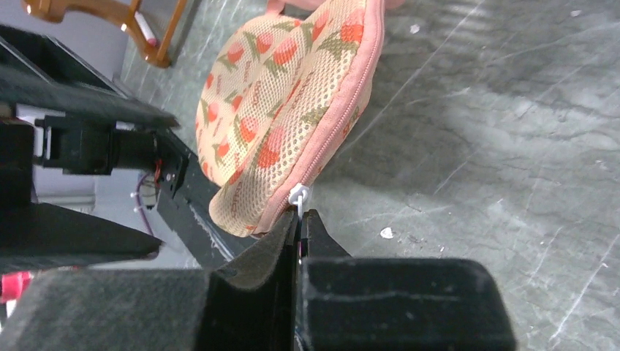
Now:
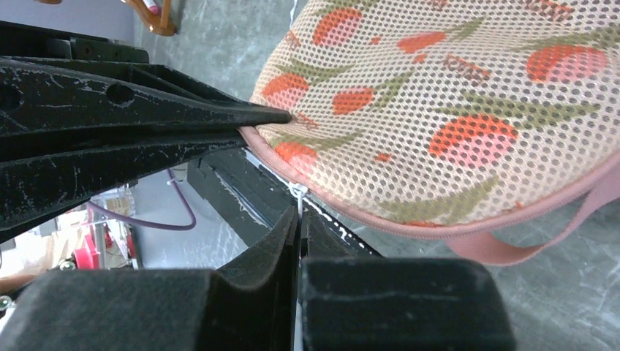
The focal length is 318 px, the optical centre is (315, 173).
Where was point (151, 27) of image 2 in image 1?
[147, 57]
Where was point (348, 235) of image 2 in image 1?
hidden
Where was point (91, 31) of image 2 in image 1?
[80, 49]
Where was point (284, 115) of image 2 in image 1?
hidden
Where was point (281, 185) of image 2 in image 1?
hidden
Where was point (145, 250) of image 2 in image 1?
hidden
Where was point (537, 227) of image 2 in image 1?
hidden
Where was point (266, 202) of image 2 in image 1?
[240, 241]
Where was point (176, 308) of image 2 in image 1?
on the gripper
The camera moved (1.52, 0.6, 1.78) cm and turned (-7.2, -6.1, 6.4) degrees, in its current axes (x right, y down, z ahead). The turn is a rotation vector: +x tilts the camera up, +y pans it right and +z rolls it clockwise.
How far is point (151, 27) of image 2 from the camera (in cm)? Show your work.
Match in image 1: (147, 57)
Lens distortion: small
Without the rotation = (147, 57) rotated by (7.2, 6.1, -6.4) degrees = (167, 35)
Parallax in x = 167 - 151 = 16 px
Pixels from centre = 167 - 315 = -148 px
Depth = (focal length × move right - pixels from centre × move ahead) / parallax = (318 × 1.52 - (-148) × 1.78) / 16 = (483.36 - (-263.44)) / 16 = 746.8 / 16 = 46.7 cm
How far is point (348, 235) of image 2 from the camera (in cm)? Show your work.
Match in image 1: hidden, so can't triangulate
Depth ≈ 28.4 cm
